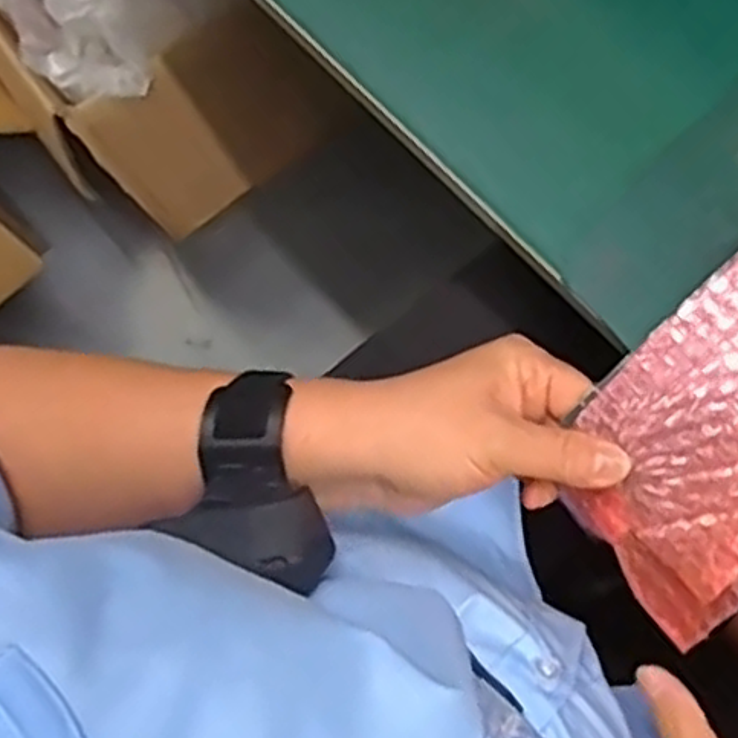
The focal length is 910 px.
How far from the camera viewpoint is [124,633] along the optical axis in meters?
0.243

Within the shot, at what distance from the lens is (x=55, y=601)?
244 mm

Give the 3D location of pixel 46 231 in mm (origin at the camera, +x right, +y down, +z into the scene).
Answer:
(-400, -191, 1277)

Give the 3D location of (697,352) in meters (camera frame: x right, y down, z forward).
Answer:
(0.144, -0.007, 0.382)

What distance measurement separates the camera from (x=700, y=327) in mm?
382

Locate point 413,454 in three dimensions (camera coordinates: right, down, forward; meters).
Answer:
(0.022, 0.033, 0.396)

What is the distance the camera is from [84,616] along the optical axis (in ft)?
0.797

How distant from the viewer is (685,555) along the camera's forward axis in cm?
37.4

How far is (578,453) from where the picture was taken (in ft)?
1.266

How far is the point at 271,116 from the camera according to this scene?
3.229 feet

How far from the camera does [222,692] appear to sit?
0.793 feet

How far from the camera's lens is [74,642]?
0.779 feet
